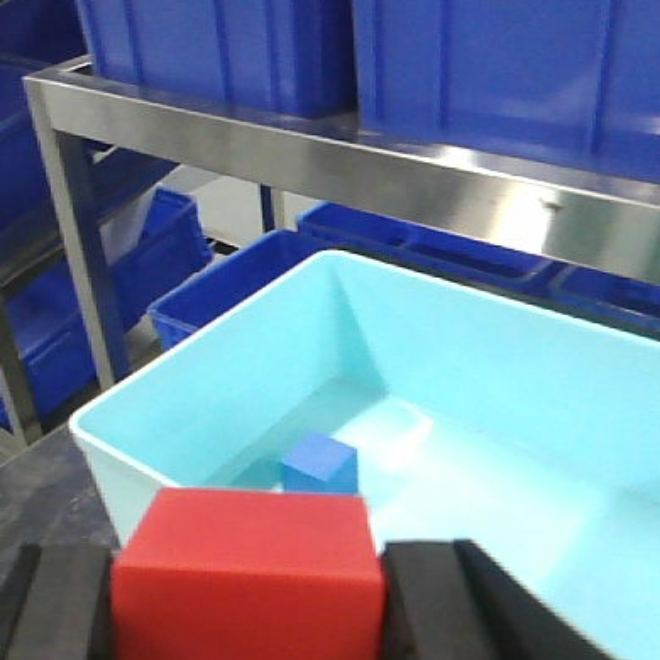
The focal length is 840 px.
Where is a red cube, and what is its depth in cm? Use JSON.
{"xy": [244, 628], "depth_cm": 10.5}
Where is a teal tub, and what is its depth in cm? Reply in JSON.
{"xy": [212, 408], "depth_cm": 50.9}
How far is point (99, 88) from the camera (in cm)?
92.3
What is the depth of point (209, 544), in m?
0.111
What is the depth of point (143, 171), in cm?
141.1
